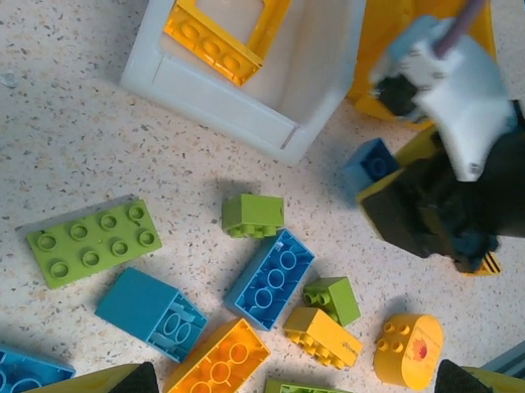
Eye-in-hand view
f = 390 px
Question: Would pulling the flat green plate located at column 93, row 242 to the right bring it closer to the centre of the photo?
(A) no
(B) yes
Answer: (B)

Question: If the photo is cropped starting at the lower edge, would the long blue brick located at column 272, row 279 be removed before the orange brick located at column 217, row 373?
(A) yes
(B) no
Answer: (B)

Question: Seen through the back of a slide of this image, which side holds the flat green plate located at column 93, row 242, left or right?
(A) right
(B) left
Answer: (A)

